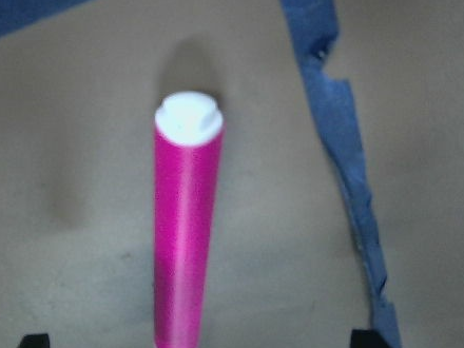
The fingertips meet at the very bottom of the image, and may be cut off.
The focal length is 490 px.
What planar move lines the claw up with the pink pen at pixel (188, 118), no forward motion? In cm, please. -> left 0.6, up 7.4
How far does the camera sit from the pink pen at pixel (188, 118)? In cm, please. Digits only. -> 10.7
